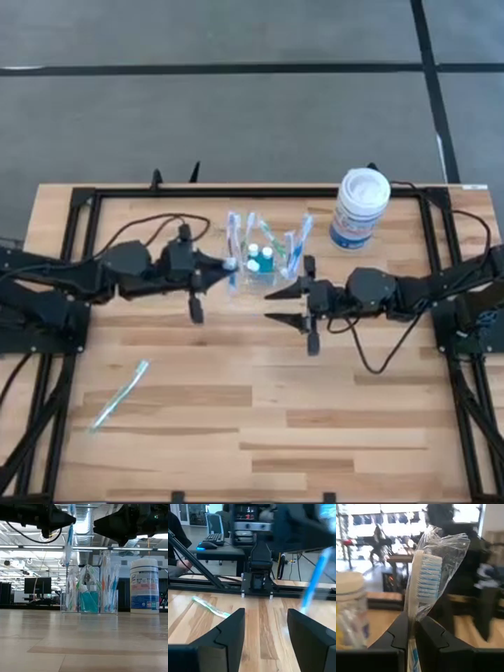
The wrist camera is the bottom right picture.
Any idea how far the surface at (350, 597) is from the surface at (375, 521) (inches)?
approx 168.1 in
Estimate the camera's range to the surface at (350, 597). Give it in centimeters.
36.5 cm, roughly.
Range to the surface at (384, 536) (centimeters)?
405.2 cm, roughly.
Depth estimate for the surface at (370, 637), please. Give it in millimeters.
The surface at (370, 637) sits about 473 mm away.
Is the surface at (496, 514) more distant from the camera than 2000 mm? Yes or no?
yes
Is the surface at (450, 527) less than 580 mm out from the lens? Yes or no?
yes
